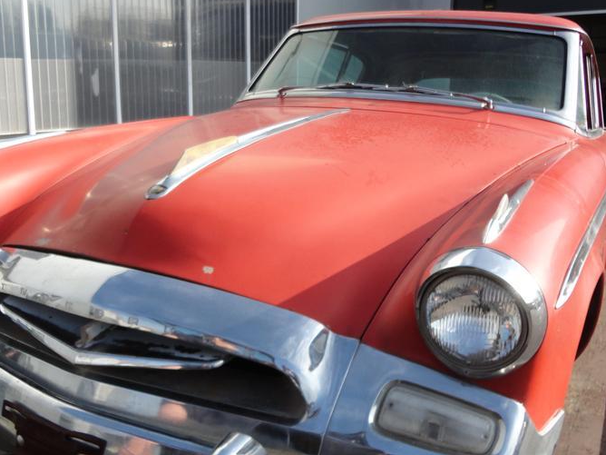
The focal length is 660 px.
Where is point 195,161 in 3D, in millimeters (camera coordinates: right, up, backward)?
(-325, 200, -1965)

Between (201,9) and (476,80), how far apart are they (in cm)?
509

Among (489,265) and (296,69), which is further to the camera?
(296,69)

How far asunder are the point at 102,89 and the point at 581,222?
5294mm

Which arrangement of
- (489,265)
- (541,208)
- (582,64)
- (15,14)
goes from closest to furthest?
1. (489,265)
2. (541,208)
3. (582,64)
4. (15,14)

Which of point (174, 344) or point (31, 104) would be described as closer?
point (174, 344)

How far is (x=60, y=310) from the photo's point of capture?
1.59 m

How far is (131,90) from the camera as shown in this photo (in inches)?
256

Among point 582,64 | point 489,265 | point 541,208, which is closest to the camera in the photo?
point 489,265

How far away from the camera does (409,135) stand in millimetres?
2283

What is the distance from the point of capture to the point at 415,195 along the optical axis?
1824mm

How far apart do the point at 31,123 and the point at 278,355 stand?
4913mm

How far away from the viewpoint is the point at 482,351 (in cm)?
135

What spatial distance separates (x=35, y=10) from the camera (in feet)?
18.0

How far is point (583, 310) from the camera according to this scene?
1.74 m

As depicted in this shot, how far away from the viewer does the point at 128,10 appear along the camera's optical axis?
6.36 metres

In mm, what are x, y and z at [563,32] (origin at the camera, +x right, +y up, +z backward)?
(1128, 848, -2918)

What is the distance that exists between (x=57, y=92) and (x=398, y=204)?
15.9ft

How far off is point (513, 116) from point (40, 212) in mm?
1789

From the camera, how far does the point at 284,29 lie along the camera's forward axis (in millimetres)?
8604

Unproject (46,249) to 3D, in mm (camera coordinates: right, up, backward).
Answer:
(-701, -60, -1761)

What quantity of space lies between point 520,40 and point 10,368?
240cm

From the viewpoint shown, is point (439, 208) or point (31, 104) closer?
point (439, 208)
